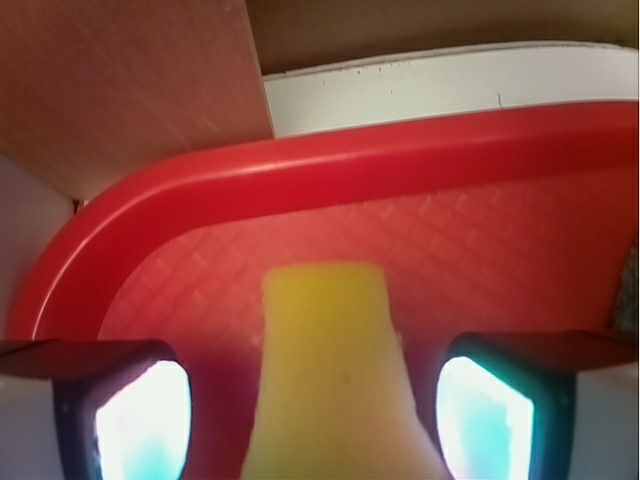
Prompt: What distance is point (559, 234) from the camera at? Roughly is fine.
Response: approximately 4 in

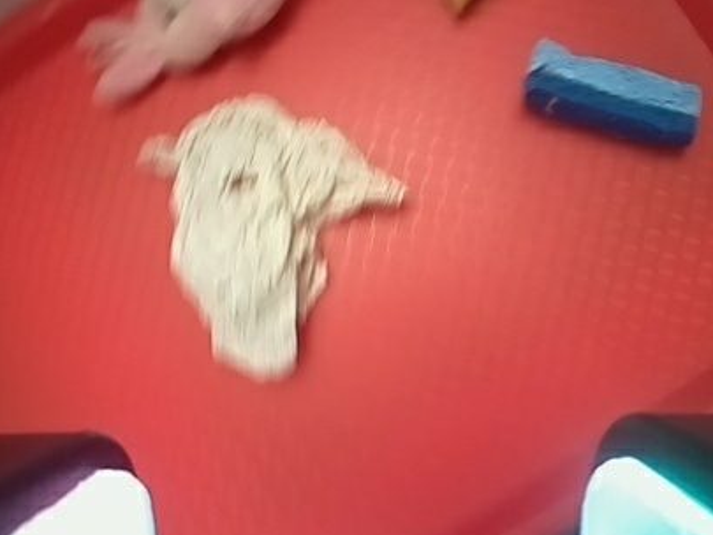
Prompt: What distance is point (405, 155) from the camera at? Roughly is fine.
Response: approximately 9 in

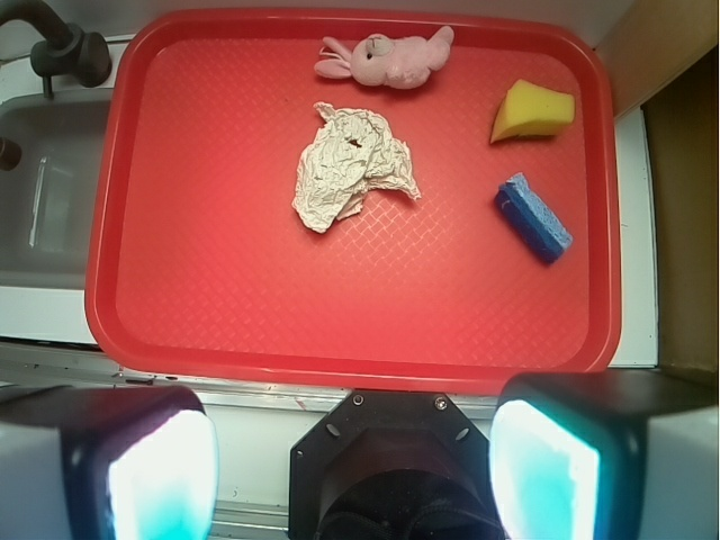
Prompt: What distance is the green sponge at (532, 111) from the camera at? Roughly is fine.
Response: approximately 10 in

